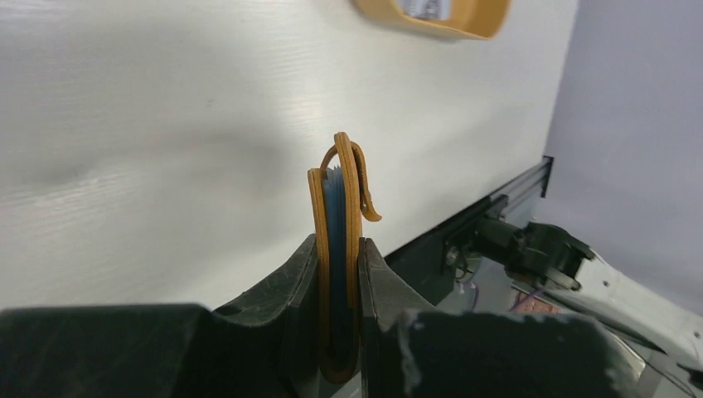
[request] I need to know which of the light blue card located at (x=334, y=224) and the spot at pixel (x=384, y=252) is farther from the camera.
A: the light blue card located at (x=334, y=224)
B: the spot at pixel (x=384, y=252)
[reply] B
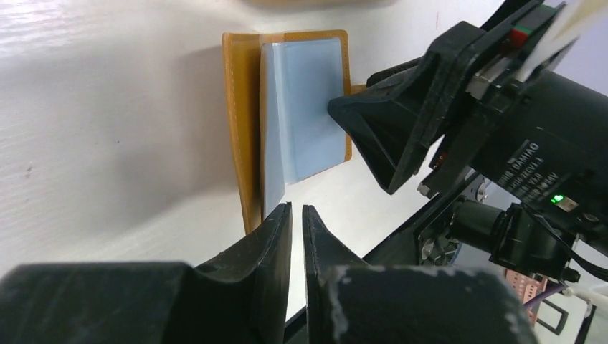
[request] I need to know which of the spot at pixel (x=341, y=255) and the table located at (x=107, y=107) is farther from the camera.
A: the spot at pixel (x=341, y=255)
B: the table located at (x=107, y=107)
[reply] B
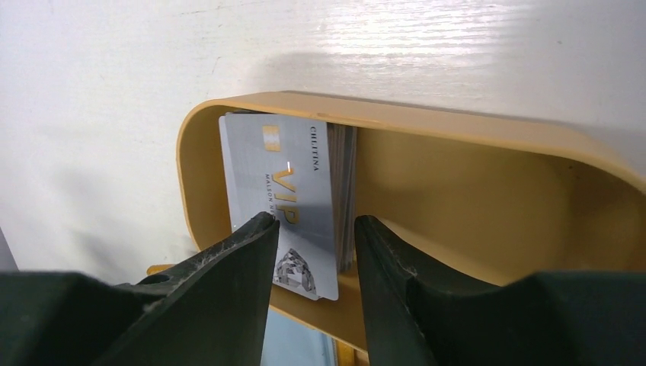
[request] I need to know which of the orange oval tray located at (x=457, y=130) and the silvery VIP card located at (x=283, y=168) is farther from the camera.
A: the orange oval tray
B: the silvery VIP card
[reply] B
